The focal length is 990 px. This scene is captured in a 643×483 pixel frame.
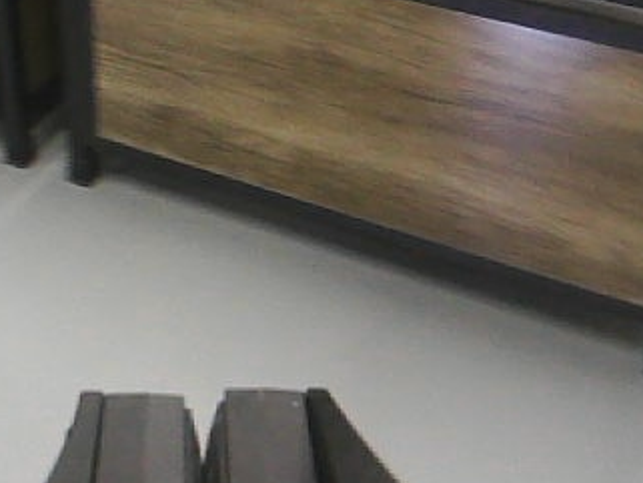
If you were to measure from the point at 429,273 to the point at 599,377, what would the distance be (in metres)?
0.310

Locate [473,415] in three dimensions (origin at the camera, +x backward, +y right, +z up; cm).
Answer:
(-147.8, 21.6, -25.1)

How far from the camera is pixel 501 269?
1.559 m

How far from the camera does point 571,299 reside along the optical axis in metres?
1.550

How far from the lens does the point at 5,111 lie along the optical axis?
172.3 centimetres

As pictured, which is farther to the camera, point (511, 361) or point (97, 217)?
point (97, 217)

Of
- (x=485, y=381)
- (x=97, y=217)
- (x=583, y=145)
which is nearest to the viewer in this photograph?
(x=583, y=145)

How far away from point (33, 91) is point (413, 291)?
767 millimetres

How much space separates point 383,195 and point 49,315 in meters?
0.554

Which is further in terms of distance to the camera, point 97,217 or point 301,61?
point 97,217

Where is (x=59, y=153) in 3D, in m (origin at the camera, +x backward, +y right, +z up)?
(-1.845, -0.501, 0.168)

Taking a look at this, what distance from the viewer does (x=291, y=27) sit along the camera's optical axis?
56.64 inches

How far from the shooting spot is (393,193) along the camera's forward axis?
1543mm

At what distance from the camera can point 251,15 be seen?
144.6 cm

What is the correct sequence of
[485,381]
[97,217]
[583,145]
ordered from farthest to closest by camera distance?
[97,217] > [485,381] > [583,145]

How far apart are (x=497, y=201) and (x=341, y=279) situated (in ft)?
1.011

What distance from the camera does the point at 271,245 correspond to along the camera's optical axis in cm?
171.6

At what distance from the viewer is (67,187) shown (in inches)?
69.50

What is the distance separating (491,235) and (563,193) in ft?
0.429

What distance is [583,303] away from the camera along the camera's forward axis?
1.548 meters

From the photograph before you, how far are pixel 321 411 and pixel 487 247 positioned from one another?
1.450m

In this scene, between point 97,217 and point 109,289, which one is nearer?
point 109,289

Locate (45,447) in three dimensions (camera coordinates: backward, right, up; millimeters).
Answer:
(-1306, -370, -279)
